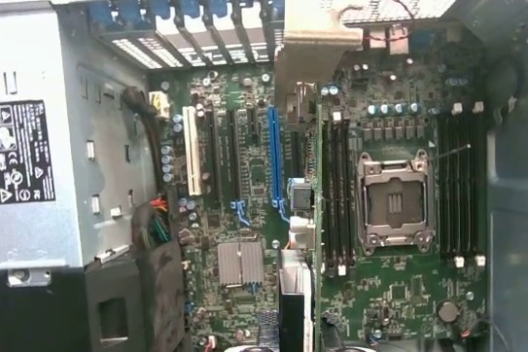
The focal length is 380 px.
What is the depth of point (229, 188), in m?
0.385
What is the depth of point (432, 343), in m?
0.407
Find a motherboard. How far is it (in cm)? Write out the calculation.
Location: (398, 163)
Opposite edges: (169, 216), (484, 176)
Span in pixels = sqrt((484 - 169)^2 + (216 - 176)^2) = 318 px
True span ≈ 31.3 cm
Depth = focal length * true span / span in pixels = 380 * 31.3 / 318 = 37.4 cm
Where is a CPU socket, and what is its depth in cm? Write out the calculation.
Location: (395, 190)
Opposite edges: (394, 161), (396, 245)
Span in pixels = sqrt((396 - 394)^2 + (245 - 161)^2) = 84 px
True span ≈ 8.3 cm
Depth = focal length * true span / span in pixels = 380 * 8.3 / 84 = 37.5 cm
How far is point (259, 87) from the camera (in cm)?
37.7
